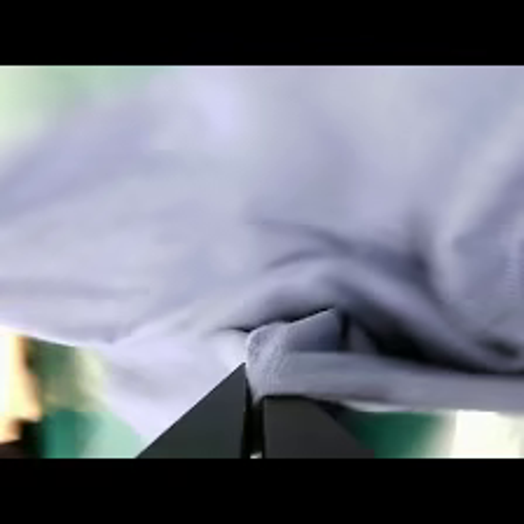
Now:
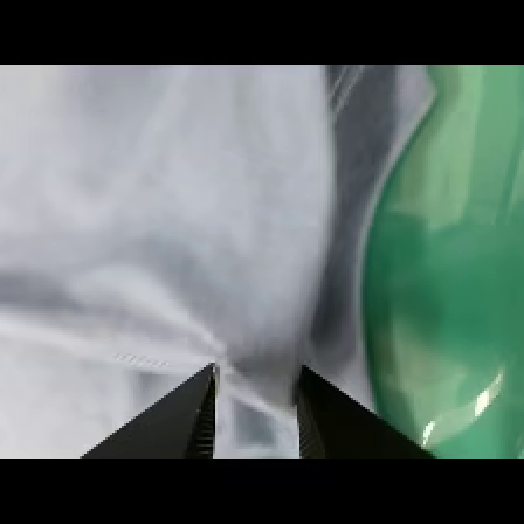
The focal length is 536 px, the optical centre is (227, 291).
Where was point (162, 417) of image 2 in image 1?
on the gripper
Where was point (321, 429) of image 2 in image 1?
on the gripper
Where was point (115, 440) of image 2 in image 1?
on the gripper
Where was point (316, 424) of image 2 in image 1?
on the gripper
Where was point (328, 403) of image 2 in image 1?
on the gripper
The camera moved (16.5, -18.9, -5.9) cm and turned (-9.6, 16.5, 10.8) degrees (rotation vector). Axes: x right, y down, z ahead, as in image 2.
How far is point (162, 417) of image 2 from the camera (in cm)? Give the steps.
Same point in image 1: it moves with the camera, so can't triangulate
Depth by eye ≈ 14.9 cm
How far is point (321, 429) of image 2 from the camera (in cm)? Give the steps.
Same point in image 1: it moves with the camera, so can't triangulate
Depth by eye ≈ 14.5 cm
